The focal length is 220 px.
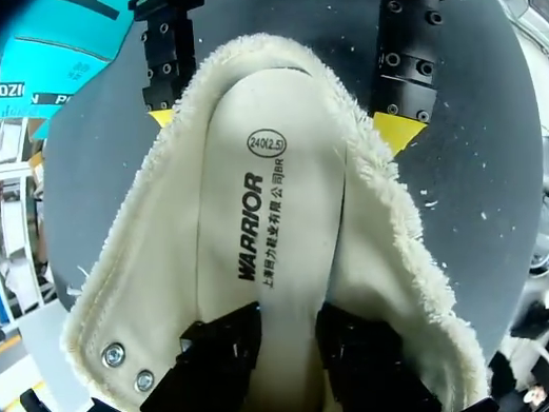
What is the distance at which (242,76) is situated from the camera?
0.091 meters

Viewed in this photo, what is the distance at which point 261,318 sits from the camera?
0.107 metres

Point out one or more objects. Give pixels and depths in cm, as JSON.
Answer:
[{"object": "insole", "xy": [262, 210], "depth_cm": 10.1}]

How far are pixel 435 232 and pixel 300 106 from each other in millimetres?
91

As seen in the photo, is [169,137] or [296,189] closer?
[169,137]

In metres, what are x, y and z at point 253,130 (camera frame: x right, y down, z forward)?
(-0.010, -0.034, 0.096)

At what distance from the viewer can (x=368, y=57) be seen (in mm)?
95

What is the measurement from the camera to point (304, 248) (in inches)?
3.84

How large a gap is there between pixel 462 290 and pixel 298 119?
0.131 metres

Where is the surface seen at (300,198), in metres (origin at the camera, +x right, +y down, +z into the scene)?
(0.011, -0.003, 0.095)

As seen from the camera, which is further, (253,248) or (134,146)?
(134,146)

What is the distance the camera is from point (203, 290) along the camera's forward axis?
0.114 meters

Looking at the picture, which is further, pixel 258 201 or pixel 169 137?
pixel 258 201

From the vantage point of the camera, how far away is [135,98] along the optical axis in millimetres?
145

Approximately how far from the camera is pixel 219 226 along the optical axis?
10.9 centimetres

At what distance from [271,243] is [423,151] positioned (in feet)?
0.295

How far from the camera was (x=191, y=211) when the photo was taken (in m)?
0.107

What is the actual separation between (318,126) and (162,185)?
0.065m
